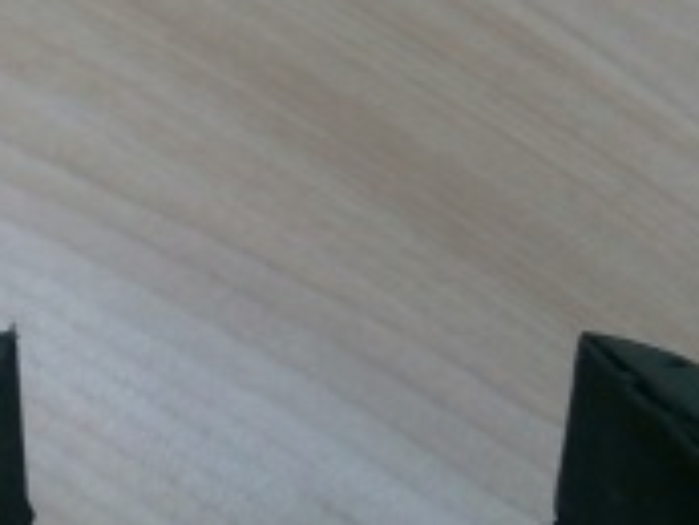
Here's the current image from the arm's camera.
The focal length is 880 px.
From where this photo was taken, how far away is the spot at pixel x=216, y=139? Measure in inches. Just the number.
7.2
From where the camera sits, does the spot at pixel x=498, y=78 lie nearer than the spot at pixel x=208, y=252? True or false?
false
How far back from the lens is the spot at pixel x=191, y=264? Measure in inches. Just the number.
6.8
